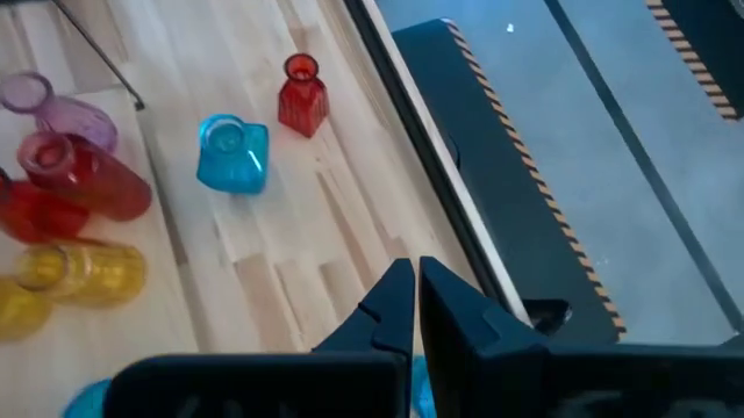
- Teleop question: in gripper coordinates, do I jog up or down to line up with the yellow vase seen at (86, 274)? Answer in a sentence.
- It's down.
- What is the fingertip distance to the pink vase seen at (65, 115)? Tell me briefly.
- 385 mm in a straight line.
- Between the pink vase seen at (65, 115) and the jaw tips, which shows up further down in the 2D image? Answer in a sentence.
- The jaw tips are further down in the 2D image.
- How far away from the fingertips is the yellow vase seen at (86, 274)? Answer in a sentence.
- I'd put it at 315 mm.
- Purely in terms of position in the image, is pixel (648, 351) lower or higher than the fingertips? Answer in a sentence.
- Pixel (648, 351) is lower in the image.
